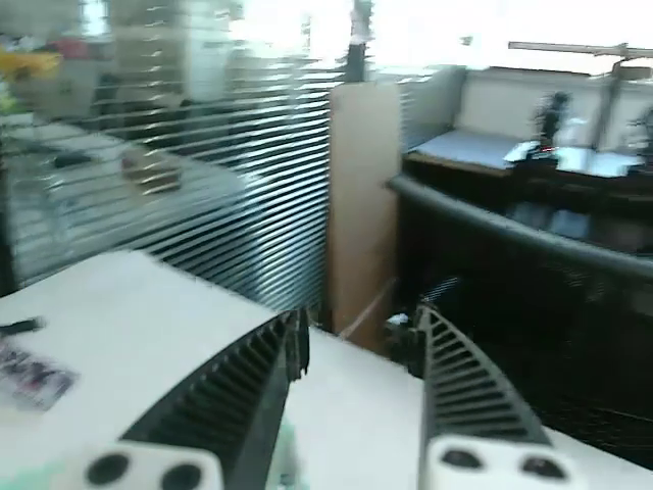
### Give me the depth of the spot at pixel <54, 379>.
Options: 249 mm | 177 mm | 349 mm | 490 mm
490 mm

### How far is the spot at pixel <9, 112> from where the picture was taken?
Options: 1251 mm | 612 mm
612 mm

### Would the spot at pixel <584, 102> be more than 600 mm from the camera in this shot?
Options: Yes | No
Yes

### Depth of the spot at pixel <507, 221> from the viewer?
Options: 838 mm | 490 mm | 286 mm
490 mm

